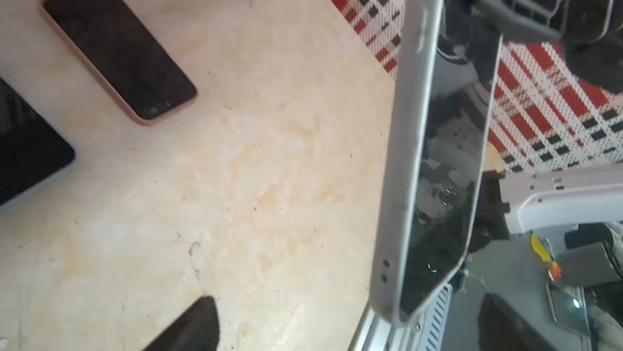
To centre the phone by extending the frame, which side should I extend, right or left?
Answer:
right
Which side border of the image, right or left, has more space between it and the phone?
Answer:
left
